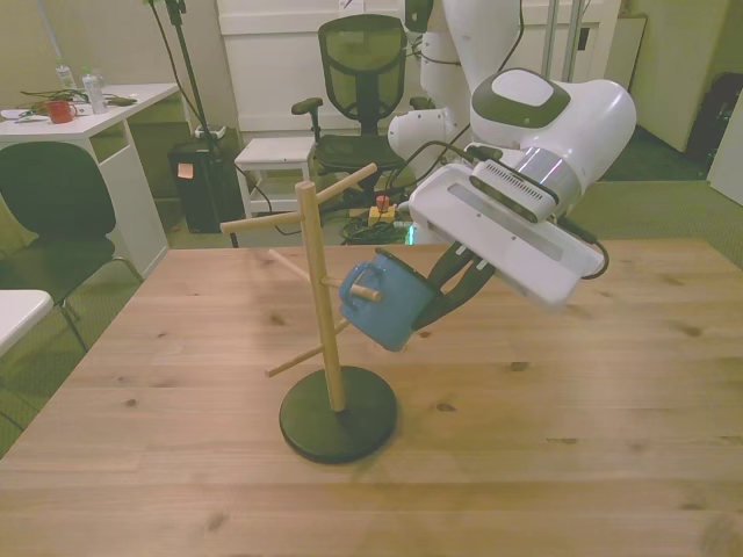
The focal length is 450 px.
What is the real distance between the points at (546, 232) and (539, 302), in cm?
7.1
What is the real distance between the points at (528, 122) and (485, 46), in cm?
22.5
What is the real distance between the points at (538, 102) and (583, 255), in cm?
17.6
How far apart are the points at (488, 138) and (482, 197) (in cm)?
8.9
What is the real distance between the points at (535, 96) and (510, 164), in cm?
8.4
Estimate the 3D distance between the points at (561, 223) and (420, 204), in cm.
14.9
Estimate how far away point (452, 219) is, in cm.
48.9
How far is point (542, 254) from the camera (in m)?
0.45
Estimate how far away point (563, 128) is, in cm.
48.3
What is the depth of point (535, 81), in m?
0.50
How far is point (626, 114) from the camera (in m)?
0.48
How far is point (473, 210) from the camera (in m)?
0.49
